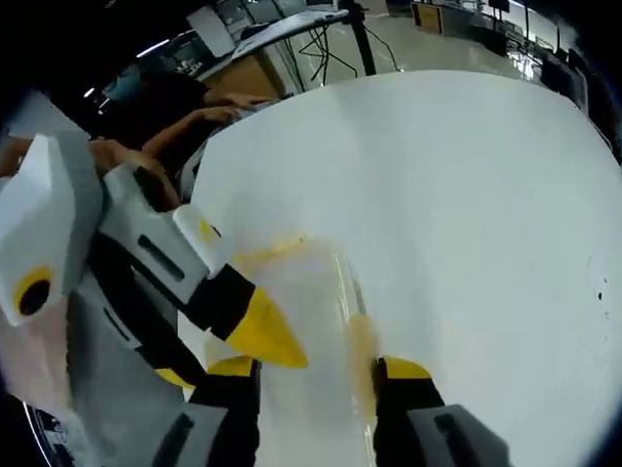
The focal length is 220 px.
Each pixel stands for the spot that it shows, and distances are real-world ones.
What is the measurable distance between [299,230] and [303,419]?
199 millimetres

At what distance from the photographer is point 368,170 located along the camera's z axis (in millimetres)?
243

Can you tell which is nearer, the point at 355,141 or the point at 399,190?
the point at 399,190

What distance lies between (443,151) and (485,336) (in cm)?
21.8

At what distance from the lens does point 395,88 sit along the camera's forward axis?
307 millimetres

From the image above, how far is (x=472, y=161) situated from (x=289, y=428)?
14.47 inches

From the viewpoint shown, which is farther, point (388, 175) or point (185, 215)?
point (388, 175)

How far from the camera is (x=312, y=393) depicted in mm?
159

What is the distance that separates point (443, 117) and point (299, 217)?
0.874 ft

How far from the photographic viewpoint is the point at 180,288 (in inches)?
2.93

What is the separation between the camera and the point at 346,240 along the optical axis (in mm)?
214

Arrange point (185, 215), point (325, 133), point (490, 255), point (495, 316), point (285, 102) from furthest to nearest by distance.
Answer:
point (285, 102)
point (325, 133)
point (490, 255)
point (495, 316)
point (185, 215)

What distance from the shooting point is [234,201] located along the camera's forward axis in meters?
0.296

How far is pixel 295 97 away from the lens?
15.06 inches

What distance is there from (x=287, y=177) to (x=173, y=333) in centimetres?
22.6

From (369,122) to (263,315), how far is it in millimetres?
298

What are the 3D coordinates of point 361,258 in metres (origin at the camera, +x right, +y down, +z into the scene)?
(0.048, 0.024, 0.201)

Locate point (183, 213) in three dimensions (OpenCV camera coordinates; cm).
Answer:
(-4.9, -0.9, 7.3)

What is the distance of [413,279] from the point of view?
0.176 metres

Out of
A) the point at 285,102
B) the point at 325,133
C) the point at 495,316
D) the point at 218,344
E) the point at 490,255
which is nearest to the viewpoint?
the point at 495,316

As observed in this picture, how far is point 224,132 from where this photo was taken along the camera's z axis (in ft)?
1.364

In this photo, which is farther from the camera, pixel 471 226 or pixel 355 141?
pixel 355 141

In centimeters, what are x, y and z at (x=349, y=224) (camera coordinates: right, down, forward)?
(3.9, -0.9, 22.0)
